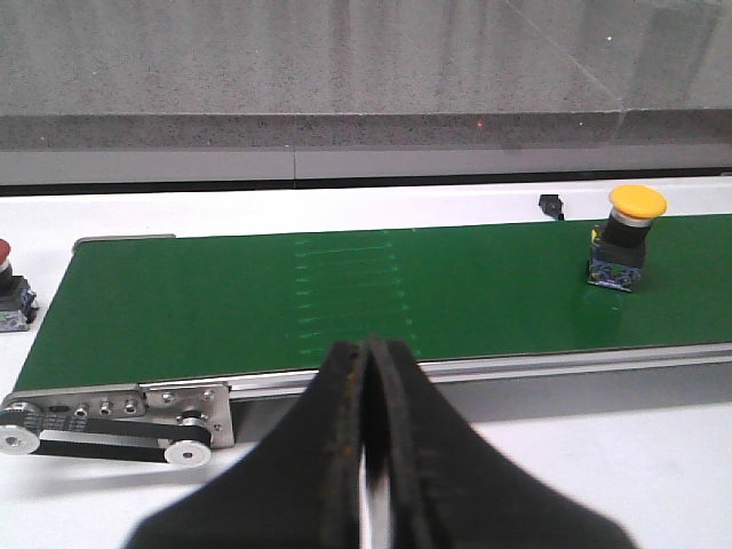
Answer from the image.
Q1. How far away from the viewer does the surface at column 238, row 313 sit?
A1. Roughly 0.399 meters.

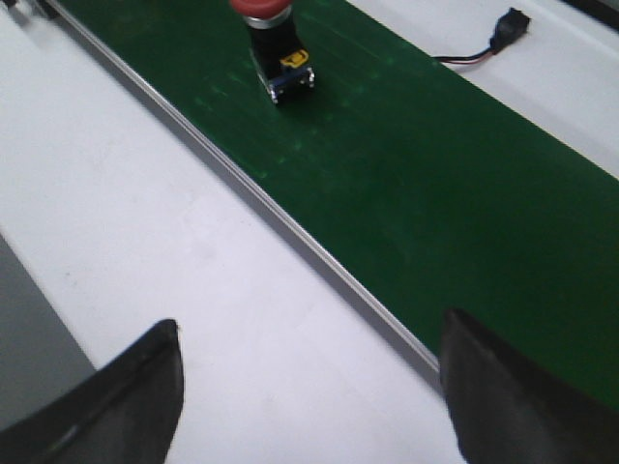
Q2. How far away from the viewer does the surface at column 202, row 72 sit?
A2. Roughly 0.335 meters.

